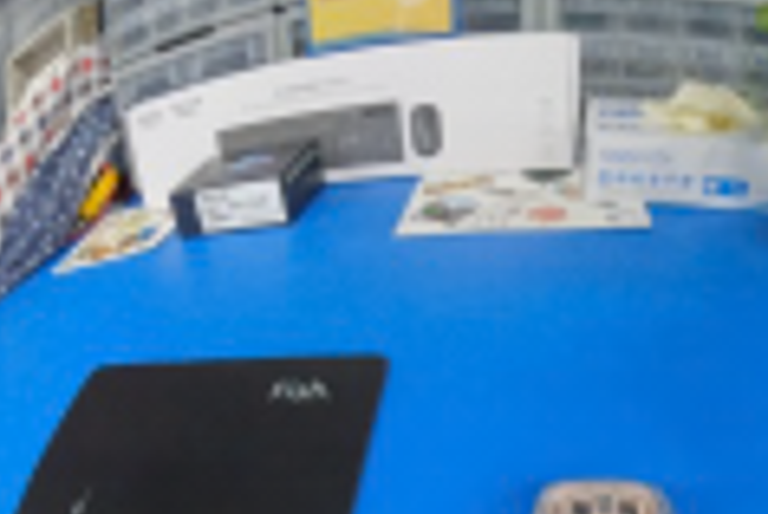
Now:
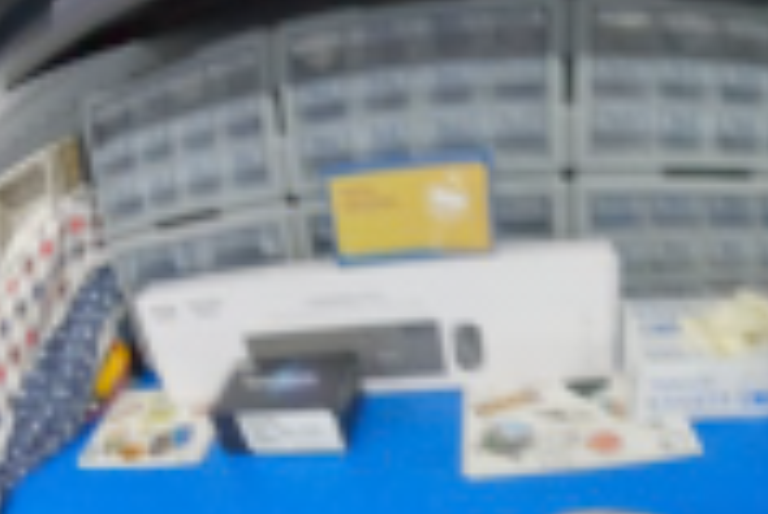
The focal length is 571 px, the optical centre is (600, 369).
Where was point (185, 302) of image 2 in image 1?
[170, 106]
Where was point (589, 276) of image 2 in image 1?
[550, 60]
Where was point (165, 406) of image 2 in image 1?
[142, 216]
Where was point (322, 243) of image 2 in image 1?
[300, 45]
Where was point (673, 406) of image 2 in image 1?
[627, 184]
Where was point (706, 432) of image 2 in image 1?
[661, 214]
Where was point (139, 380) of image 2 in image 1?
[125, 202]
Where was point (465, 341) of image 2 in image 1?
[424, 124]
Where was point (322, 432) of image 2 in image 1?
[267, 202]
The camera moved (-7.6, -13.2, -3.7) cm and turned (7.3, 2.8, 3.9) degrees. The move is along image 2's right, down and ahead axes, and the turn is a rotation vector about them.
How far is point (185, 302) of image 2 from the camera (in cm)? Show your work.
Same point in image 1: (170, 106)
Lens distortion: too large to triangulate
Depth by eye ≈ 48.3 cm
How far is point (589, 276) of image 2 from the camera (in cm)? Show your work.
Same point in image 1: (550, 60)
Lens distortion: too large to triangulate
Depth by eye ≈ 53.4 cm
